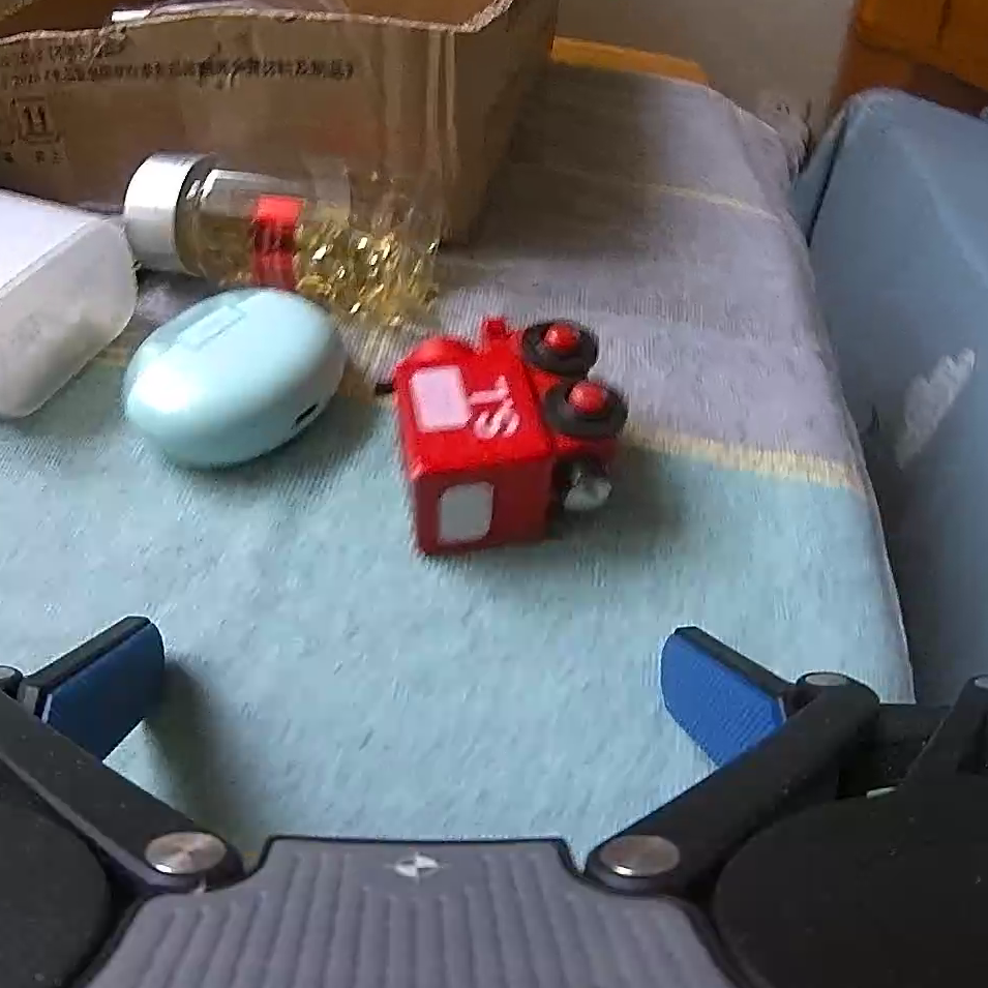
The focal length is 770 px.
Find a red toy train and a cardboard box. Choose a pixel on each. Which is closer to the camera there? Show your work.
Red toy train: at (507, 430), depth ≈ 15.9 cm
Cardboard box: at (410, 85), depth ≈ 21.0 cm
Compare the depths: 15.9 < 21.0
Answer: red toy train
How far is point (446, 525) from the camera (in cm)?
16.4
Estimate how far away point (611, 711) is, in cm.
14.5
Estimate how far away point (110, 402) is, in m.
0.204
